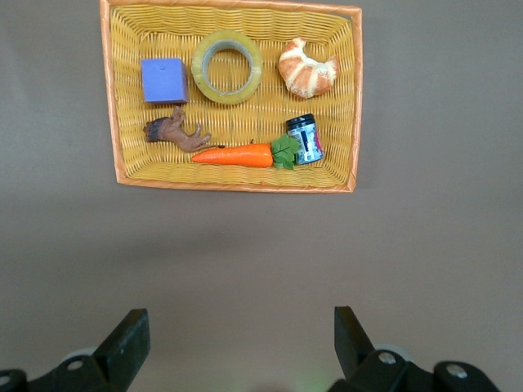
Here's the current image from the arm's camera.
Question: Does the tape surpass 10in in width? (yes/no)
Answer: No.

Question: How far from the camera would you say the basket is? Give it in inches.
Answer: 20.0

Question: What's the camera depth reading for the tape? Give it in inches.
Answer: 19.3

